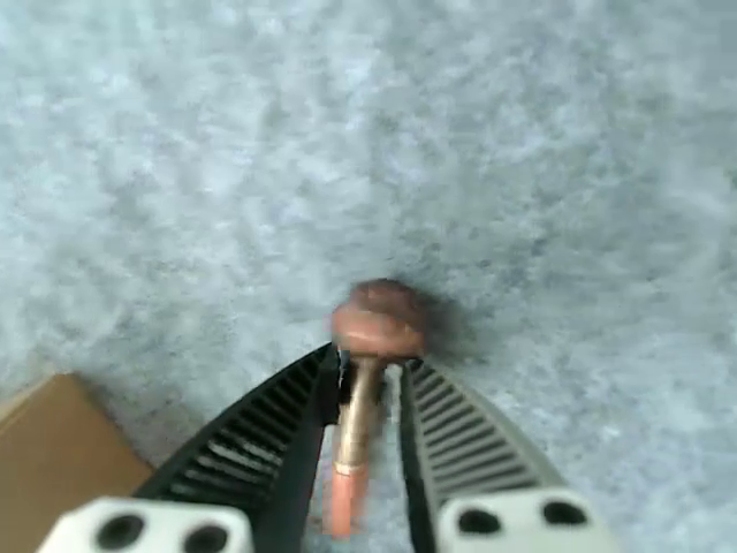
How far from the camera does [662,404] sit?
0.142 meters

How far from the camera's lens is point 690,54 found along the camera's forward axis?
11.0cm

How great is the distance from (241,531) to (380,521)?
0.393ft

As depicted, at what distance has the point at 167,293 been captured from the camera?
15.9cm

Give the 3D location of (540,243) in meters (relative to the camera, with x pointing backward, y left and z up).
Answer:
(-0.131, -0.043, 0.008)

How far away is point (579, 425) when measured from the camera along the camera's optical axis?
0.149 meters

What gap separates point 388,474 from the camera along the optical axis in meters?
0.169

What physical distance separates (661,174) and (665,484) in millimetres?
92

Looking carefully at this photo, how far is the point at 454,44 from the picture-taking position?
117 millimetres

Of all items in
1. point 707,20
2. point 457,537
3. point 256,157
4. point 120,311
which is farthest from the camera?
point 120,311

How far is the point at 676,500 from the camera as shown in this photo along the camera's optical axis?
0.502ft

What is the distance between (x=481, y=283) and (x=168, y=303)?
0.094 m

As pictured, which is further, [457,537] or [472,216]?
[472,216]

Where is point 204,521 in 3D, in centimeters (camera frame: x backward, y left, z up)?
(-7.2, 2.3, -3.4)

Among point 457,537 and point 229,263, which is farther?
point 229,263

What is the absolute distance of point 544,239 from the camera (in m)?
0.130

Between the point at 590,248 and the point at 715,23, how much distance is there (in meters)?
0.053
